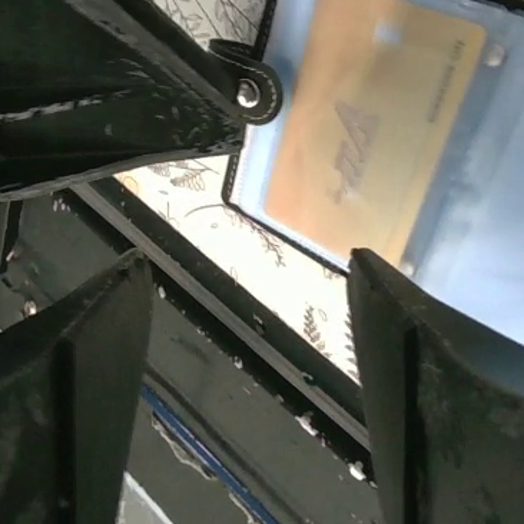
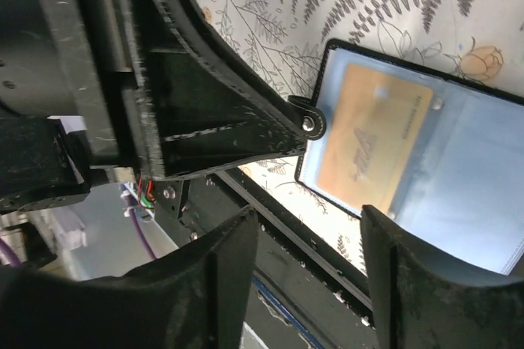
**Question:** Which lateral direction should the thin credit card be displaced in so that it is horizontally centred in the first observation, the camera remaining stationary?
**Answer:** Left.

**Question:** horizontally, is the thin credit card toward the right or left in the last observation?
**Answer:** Right.

